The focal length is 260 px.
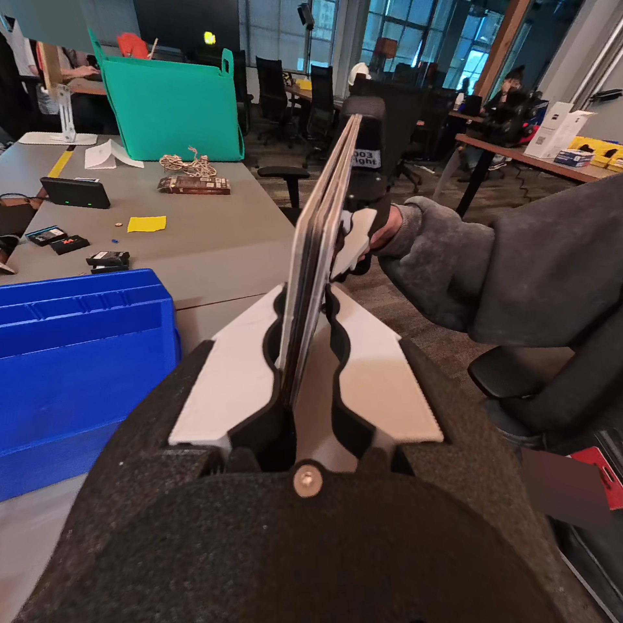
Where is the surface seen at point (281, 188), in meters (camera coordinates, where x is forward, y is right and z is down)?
(2.852, -0.324, -1.347)

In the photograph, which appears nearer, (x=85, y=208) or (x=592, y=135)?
(x=85, y=208)

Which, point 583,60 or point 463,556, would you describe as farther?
point 583,60

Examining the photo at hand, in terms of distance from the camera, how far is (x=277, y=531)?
4.5 centimetres

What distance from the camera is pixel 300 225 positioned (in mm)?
86

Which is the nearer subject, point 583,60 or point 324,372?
point 324,372

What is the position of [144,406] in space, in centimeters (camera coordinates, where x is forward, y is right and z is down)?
(7.0, -4.5, 2.5)

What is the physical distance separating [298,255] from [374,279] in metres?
1.788

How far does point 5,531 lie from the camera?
0.229m

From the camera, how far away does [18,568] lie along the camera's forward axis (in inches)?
8.43

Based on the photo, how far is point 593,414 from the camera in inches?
12.78

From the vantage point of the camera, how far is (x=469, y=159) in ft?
10.872

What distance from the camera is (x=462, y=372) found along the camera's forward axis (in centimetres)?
131.9

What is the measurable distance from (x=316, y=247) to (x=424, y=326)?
1.584 metres

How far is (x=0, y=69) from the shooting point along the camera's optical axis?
1.717m

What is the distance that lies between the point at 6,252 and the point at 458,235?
809 millimetres

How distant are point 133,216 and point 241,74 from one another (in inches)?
109.59
